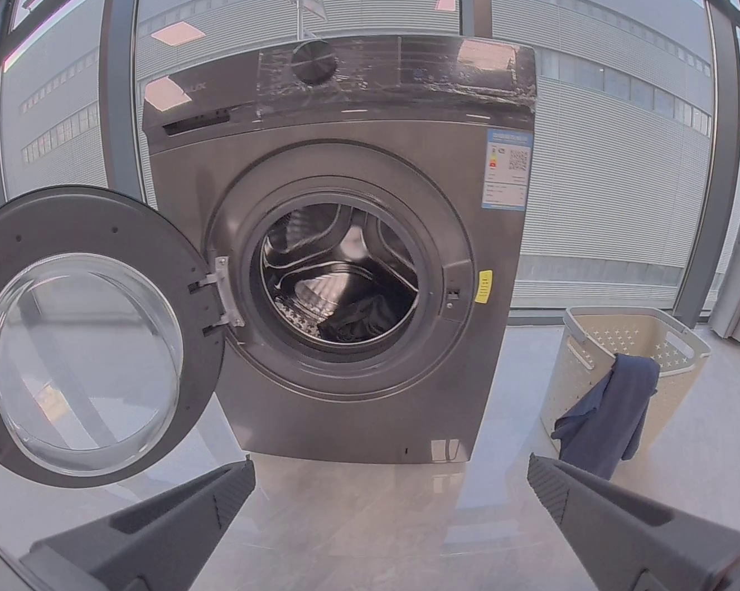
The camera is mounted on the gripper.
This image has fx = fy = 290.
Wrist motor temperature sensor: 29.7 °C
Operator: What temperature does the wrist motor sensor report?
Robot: 29.7 °C
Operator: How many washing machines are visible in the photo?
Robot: There is one washing machine visible.
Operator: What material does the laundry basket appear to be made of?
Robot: The laundry basket appears to be made of plastic.
Operator: Are the camera and the drum located at column 343, row 273 separated by more than 100 centimetres?
Robot: no
Operator: Going by depth from the camera, is the point at column 594, row 286 the nearer one relative to the point at column 199, row 330?
Robot: no
Operator: Which is nearer in depth, the point at column 606, row 170 or the point at column 243, row 389?
Robot: the point at column 243, row 389
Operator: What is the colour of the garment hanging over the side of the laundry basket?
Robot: The garment is dark navy blue.
